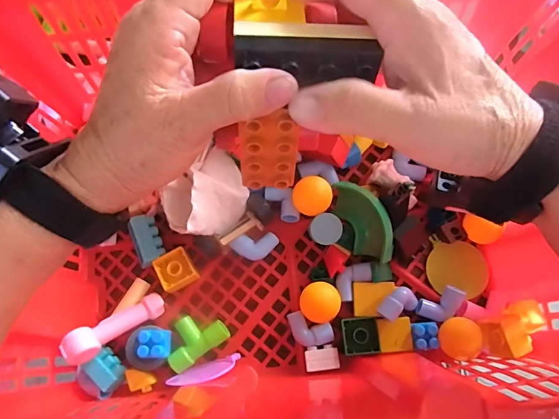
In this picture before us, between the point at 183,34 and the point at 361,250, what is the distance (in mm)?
258

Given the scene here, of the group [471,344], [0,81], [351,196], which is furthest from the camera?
[351,196]

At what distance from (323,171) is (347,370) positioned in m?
0.19

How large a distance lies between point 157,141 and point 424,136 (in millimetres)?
117

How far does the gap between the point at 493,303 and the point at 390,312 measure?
9.9cm

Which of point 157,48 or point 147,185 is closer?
point 157,48

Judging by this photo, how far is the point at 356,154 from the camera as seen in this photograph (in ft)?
1.33

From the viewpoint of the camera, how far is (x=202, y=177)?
358 millimetres

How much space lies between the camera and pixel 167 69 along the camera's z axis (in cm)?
18.3

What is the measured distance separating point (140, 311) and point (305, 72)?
28.0 centimetres

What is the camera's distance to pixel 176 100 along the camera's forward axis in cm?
18.0

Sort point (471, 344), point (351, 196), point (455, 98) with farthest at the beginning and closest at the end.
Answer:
point (351, 196), point (471, 344), point (455, 98)

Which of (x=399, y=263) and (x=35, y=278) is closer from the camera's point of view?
(x=35, y=278)

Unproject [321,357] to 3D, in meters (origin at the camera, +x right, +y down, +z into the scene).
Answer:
(0.038, 0.134, 0.356)

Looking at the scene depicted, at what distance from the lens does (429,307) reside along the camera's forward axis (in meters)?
0.37

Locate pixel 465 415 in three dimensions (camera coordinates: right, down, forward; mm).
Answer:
(102, 113, 214)

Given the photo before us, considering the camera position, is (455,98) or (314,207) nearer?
(455,98)

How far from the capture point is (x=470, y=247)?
1.284ft

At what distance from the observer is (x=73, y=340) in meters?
0.34

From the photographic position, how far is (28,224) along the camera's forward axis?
0.19 metres

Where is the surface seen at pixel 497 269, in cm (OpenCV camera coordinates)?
(20.7, 5.8, 37.8)

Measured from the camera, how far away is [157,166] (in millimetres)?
196

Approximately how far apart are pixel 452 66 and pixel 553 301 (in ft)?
0.86
